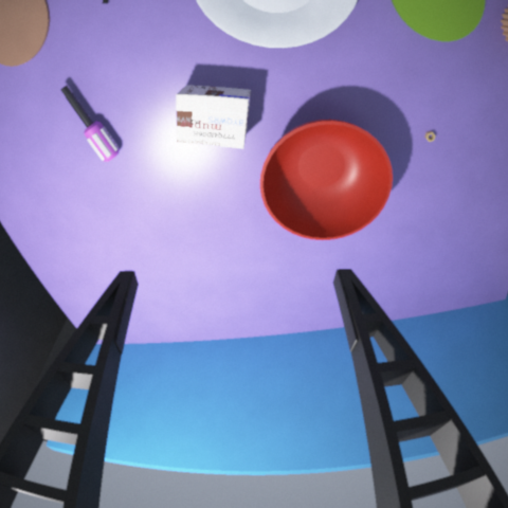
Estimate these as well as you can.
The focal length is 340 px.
In the comparison of the coaster at <14, 30> and the nut at <432, 138>, the gripper's nearest is the nut.
The spot at <312, 17> lies roughly ten inches from the fingertips.
Given the screwdriver at <93, 130> and the box at <212, 115>, the closer one to the gripper is the box.
The gap between the jaw tips and the bowl at <326, 180> is about ten inches.
The straight-line distance between the gripper tips and the spot at <275, 166> is nine inches.
